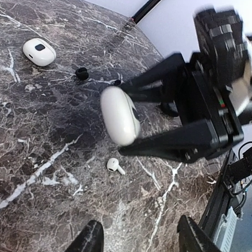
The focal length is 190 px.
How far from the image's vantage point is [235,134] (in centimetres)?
13.9

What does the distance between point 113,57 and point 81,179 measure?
1.052ft

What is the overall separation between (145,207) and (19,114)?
212mm

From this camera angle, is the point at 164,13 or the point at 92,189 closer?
the point at 92,189

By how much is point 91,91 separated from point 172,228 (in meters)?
0.263

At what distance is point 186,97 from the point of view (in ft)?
0.621

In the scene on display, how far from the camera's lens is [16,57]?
0.246 meters

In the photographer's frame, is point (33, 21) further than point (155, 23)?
No

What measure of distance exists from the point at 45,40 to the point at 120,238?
0.345 metres

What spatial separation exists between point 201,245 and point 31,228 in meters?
0.159

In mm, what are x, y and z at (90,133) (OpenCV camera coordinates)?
(-51, 11, 270)

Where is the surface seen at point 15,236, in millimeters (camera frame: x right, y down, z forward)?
(-103, 101, 136)

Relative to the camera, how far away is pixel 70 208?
190 millimetres

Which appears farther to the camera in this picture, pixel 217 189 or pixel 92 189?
pixel 217 189

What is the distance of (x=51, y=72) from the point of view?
0.281m

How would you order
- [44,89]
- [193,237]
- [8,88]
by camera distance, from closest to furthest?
1. [193,237]
2. [8,88]
3. [44,89]

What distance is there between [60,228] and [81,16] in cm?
50.1

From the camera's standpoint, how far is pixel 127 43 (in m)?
0.560

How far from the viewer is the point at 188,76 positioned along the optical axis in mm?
171

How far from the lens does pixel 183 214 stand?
0.994 ft

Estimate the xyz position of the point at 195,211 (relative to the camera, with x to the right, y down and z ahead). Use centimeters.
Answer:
(13.3, 16.7, 33.0)

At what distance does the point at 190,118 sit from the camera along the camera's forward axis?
0.625 ft

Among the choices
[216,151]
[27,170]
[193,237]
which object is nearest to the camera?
[193,237]
